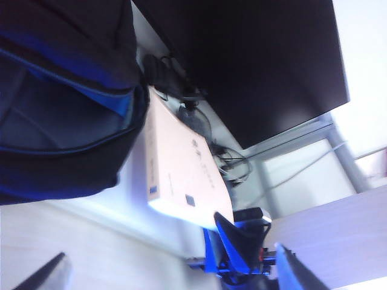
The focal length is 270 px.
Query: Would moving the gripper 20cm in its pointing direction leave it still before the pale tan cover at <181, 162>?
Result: Yes
